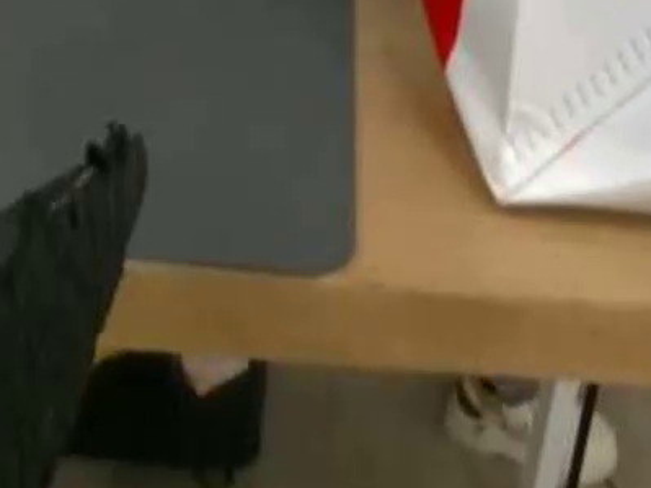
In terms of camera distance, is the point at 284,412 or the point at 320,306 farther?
the point at 284,412

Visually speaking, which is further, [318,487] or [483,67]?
[318,487]

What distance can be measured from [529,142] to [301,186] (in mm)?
75

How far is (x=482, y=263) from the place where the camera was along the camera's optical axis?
236 mm

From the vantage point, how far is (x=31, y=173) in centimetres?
25.3

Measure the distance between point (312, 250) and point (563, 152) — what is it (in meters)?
0.08

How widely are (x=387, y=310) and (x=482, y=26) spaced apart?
7.9 cm

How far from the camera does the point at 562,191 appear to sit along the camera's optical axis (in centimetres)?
25.3

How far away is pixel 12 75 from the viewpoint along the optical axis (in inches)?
12.04

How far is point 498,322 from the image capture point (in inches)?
8.99

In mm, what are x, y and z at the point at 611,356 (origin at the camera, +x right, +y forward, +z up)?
(85, 232, -25)

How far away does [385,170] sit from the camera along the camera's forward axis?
0.901 feet

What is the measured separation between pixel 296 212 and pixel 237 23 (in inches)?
5.55

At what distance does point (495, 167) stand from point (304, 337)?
76 millimetres

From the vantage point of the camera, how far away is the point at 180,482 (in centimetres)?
123.2

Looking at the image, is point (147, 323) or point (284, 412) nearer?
point (147, 323)

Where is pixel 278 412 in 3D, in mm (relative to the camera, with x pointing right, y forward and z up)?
(-76, 1356, -208)

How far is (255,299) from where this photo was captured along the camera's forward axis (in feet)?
0.74

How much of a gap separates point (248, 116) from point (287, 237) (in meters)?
0.07

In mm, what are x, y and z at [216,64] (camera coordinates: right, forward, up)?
(-45, 331, 56)

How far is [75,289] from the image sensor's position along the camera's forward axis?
0.11m
